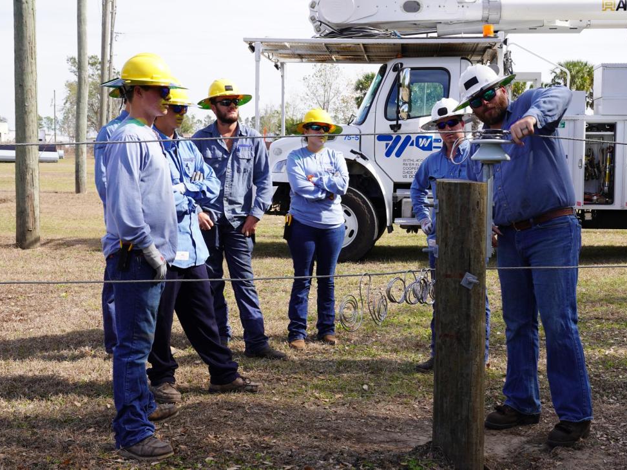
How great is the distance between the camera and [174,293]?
4.34 metres

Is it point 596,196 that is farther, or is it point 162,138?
point 596,196

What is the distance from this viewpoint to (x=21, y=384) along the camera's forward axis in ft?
16.9

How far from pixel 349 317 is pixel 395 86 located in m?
3.77

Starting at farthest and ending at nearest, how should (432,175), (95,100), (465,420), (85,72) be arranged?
1. (95,100)
2. (85,72)
3. (432,175)
4. (465,420)

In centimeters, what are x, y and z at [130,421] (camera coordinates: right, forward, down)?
(-86, 392, 88)

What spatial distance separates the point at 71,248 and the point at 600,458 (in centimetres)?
943

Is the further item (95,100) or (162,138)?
(95,100)

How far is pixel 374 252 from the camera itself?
38.6ft

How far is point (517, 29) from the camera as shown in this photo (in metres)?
10.9

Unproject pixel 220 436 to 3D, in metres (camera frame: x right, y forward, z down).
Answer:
(-0.47, 4.21, 1.02)

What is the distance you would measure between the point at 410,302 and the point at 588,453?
1.42m

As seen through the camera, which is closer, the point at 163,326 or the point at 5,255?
the point at 163,326

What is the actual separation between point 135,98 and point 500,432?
8.26ft

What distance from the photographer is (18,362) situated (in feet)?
18.7

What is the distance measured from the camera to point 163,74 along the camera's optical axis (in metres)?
3.84

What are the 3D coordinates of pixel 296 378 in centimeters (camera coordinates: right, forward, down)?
(-11, 537, 94)

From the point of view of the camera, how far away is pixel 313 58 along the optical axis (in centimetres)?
1051

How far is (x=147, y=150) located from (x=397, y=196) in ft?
22.3

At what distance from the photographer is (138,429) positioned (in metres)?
3.91

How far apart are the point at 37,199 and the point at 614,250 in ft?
27.4

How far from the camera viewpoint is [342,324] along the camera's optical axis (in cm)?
659

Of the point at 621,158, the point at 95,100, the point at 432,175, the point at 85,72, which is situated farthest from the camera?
the point at 95,100
